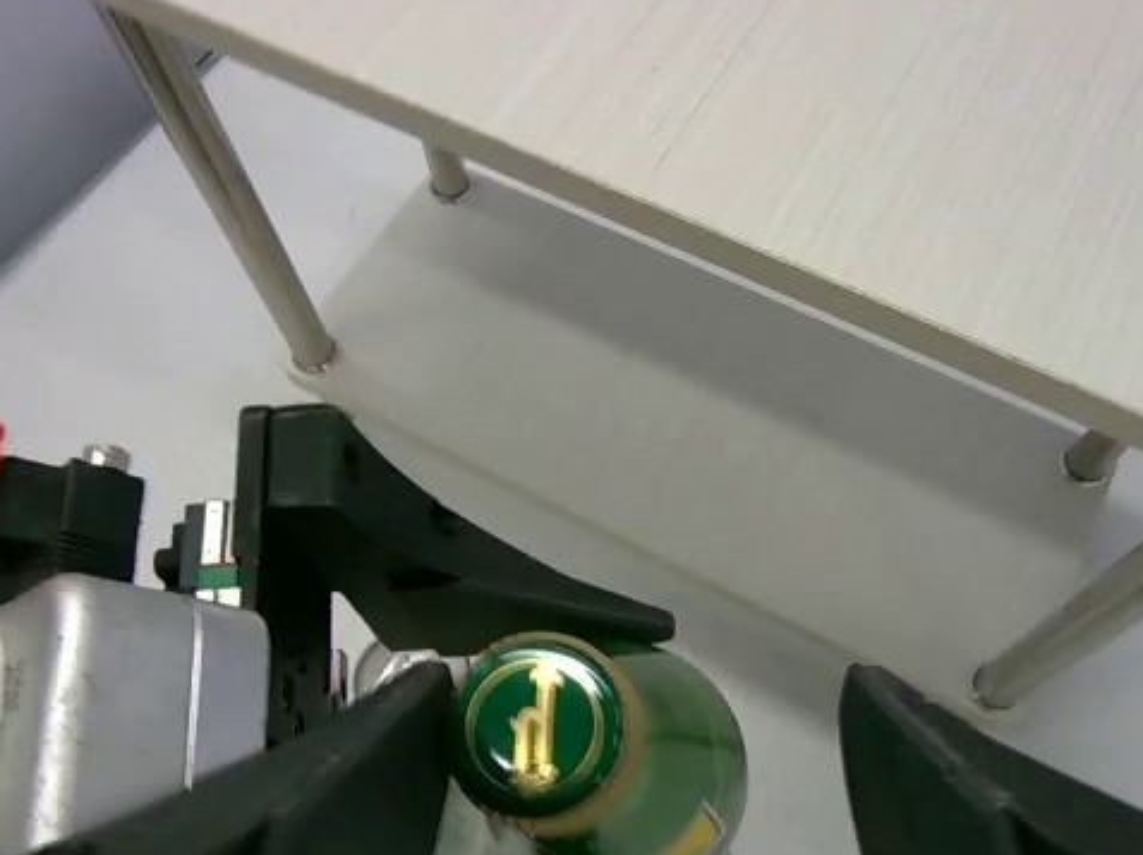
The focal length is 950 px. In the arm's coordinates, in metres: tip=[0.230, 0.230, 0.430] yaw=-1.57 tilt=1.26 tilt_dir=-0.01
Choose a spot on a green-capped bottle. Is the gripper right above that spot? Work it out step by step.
Green-capped bottle: at (607, 750)
Where the gripper would land: (643, 681)
Gap right in the picture ~ -0.005 m
Gap up in the picture ~ -0.014 m
Picture right, in the arm's axes = (cos(yaw), sin(yaw)) = (cos(-1.57), sin(-1.57)) = (0.001, -1.000)
Picture up, in the arm's axes = (-sin(yaw), cos(yaw)) = (1.000, 0.001)
Move = gap right * picture right + gap up * picture up = -0.005 * (0.001, -1.000) + (-0.014) * (1.000, 0.001) = (-0.014, 0.005) m
Goal = tip + move = (0.230, 0.230) + (-0.014, 0.005) = (0.216, 0.235) m
Length of the move = sqrt((-0.014)**2 + 0.005**2) = 0.015 m
Lined up (within 0.02 m)? 0.015 < 0.02, so yes
